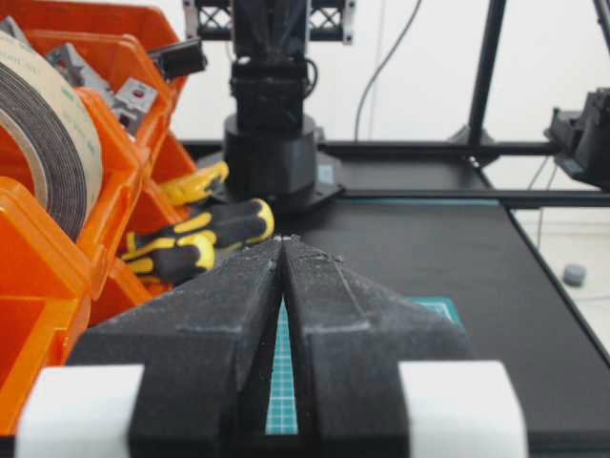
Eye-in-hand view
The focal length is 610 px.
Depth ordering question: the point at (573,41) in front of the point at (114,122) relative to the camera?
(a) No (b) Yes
(a)

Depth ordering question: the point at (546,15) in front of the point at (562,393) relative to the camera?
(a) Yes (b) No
(b)

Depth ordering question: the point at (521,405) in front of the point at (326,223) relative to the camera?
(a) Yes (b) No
(a)

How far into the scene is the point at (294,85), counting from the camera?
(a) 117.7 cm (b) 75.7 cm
(b)

